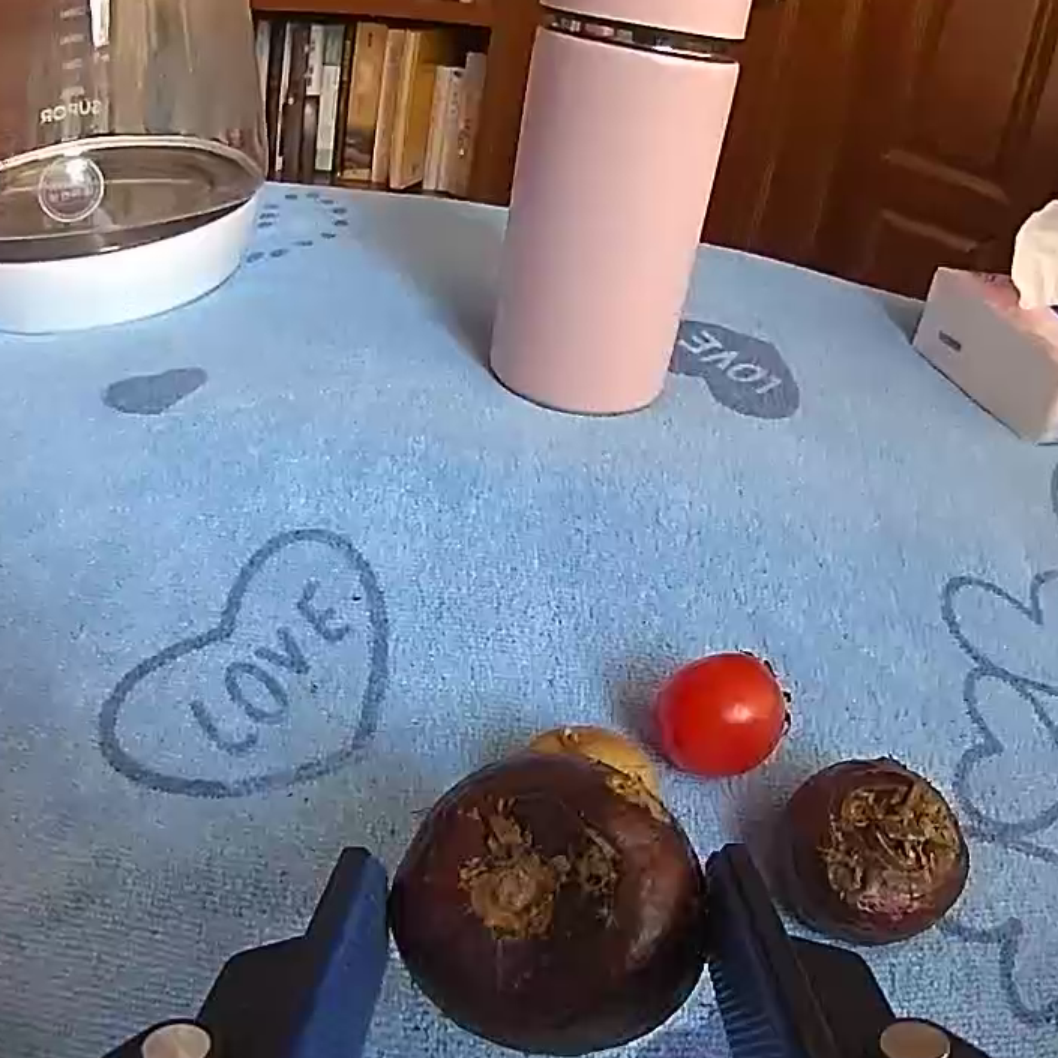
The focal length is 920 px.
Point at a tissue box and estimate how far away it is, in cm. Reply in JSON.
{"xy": [1049, 371], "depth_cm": 34.2}
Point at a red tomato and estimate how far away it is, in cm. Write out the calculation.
Position in the image: (716, 709)
Endpoints: (654, 723), (786, 706)
Size in pixels = sqrt((786 - 654)**2 + (723 - 706)**2) = 133 px
Physical size ~ 2.8 cm
Depth = focal length * physical size / size in pixels = 920 * 2.8 / 133 = 19.4 cm
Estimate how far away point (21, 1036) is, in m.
0.124
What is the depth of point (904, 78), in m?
0.992
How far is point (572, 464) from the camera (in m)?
0.274
